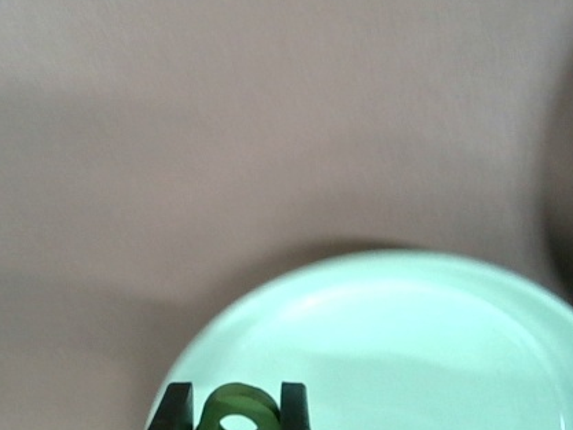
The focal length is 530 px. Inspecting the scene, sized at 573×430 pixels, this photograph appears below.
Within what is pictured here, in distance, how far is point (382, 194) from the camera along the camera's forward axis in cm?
21.2

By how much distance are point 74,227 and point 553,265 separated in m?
0.195

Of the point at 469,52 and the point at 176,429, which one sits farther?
the point at 469,52

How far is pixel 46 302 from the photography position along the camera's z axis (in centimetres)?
22.0

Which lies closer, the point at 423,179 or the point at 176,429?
the point at 176,429

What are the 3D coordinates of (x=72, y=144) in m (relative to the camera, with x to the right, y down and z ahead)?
(-0.085, -0.028, 0.208)

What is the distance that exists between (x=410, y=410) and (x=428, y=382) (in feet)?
0.048

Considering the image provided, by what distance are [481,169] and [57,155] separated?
0.548 ft

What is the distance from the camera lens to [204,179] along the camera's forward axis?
21.0 cm

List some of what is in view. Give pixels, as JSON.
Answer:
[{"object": "small green letter", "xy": [239, 429]}]

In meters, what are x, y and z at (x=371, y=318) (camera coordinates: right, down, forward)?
(0.034, 0.042, 0.216)

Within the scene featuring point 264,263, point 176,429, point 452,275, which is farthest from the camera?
point 264,263

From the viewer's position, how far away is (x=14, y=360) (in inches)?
8.86

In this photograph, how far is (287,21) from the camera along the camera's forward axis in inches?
7.86

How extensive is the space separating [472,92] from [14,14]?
175 mm

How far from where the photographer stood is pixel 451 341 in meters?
0.218

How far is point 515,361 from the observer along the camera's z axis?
0.719 ft

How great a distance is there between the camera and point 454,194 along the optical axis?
21.2cm
